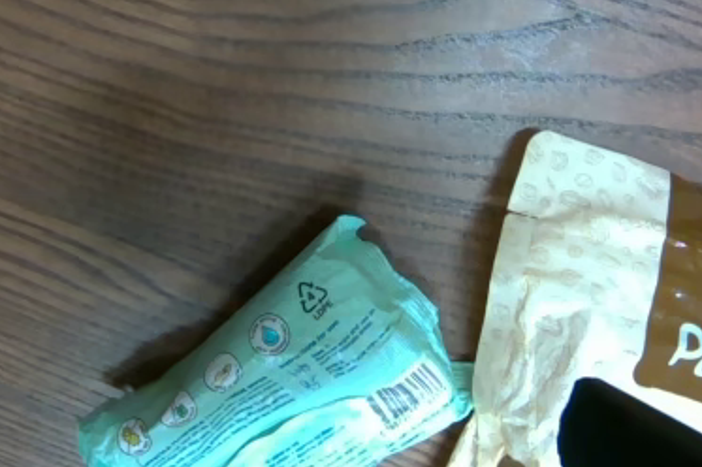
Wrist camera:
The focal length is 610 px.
To back off from the brown snack bag near 667,292, should the gripper slide right or left?
left
Which way along the image's horizontal axis does the green packet need to go to meet the brown snack bag near 667,292? Reply with left or right.
right
Measured from the green packet, is the brown snack bag near 667,292 up or down in the camera frame?
up
Quick check: if the gripper pushes 1 inch straight ahead, do the fingertips go beyond the green packet?
no
